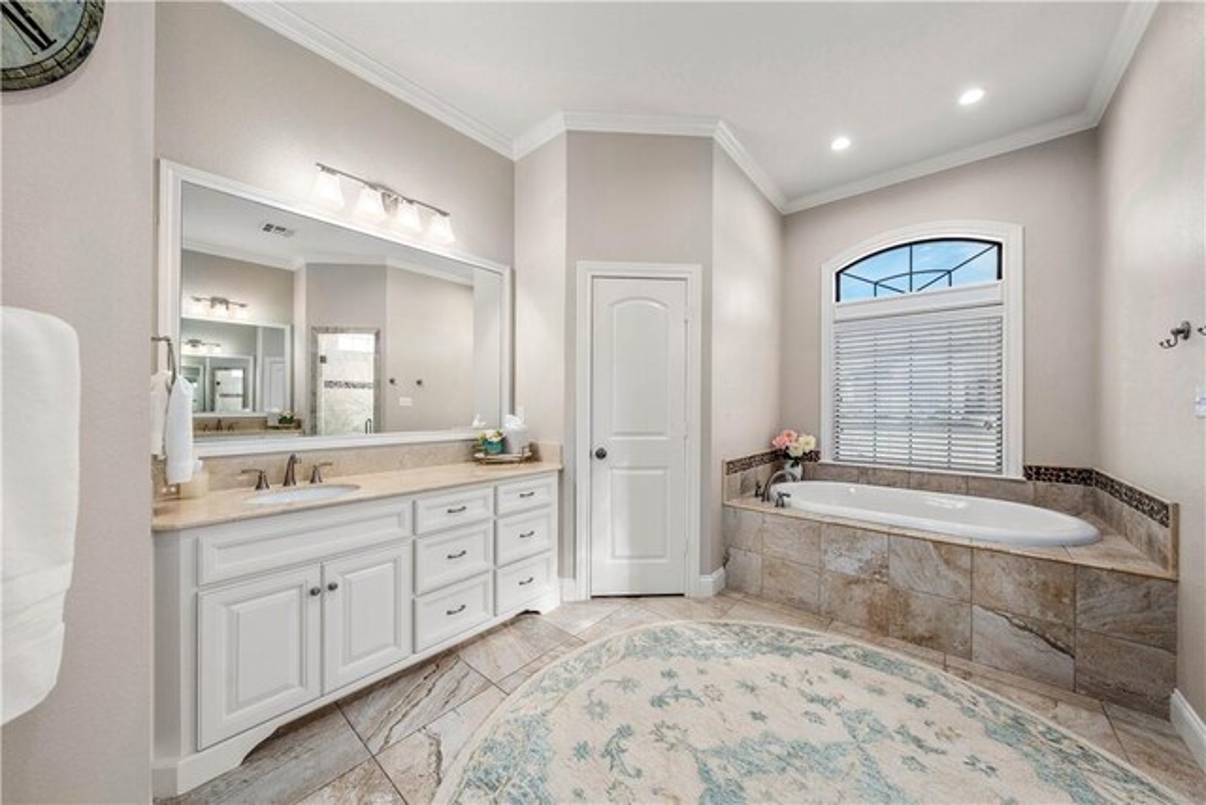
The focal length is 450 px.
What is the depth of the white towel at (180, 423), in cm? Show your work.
Edge pixels: (177, 375), (179, 484)
True size ≈ 37.1 cm
Apparent size = √((179 − 177)² + (484 − 375)²) = 109 px
Distance = focal length × true size / apparent size = 450 × 37.1 / 109 = 153.2 cm
